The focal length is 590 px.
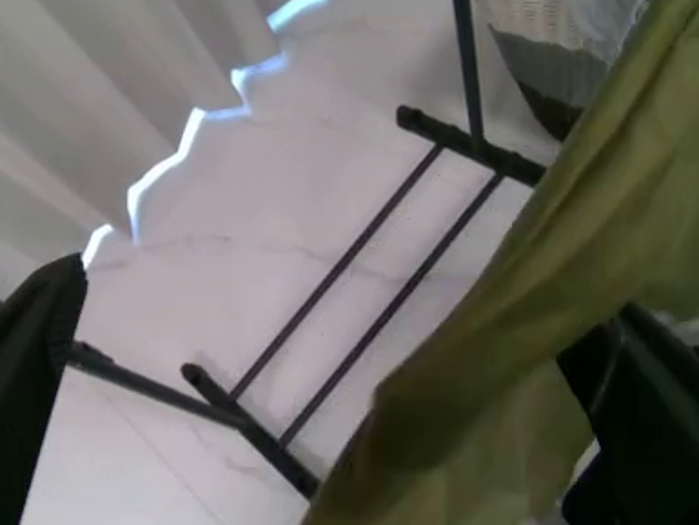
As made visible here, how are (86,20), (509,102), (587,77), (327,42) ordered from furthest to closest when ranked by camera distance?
(327,42), (509,102), (86,20), (587,77)

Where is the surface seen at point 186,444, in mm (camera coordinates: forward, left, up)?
(1134, 328, -365)

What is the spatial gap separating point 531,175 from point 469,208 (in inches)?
4.85

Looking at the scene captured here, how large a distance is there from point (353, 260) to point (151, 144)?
584 millimetres

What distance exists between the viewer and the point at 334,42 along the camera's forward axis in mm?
1474

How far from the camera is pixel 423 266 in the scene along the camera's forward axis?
1171mm

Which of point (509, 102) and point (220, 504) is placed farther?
point (509, 102)

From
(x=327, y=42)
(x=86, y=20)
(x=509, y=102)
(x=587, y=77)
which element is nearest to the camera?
(x=587, y=77)

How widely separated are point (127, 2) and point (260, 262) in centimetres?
59.0

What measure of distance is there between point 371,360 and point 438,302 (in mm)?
165

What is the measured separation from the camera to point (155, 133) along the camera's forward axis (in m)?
1.369

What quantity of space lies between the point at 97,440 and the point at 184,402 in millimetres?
464

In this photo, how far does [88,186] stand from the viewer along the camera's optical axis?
1281mm

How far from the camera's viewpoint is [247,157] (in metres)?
1.396

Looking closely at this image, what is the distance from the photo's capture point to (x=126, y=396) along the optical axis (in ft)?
3.966

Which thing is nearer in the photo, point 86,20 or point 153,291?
point 86,20

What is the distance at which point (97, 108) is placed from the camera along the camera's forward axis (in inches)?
48.42

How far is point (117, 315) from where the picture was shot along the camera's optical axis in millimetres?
1303

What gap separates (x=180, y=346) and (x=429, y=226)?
57.4 cm

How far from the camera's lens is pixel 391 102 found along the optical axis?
135.5 cm

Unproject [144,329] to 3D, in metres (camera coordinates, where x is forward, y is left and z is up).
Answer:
(1.269, 0.461, -0.151)

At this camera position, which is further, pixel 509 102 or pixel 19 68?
pixel 509 102

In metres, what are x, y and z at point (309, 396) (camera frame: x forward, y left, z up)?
(1.113, 0.079, -0.256)
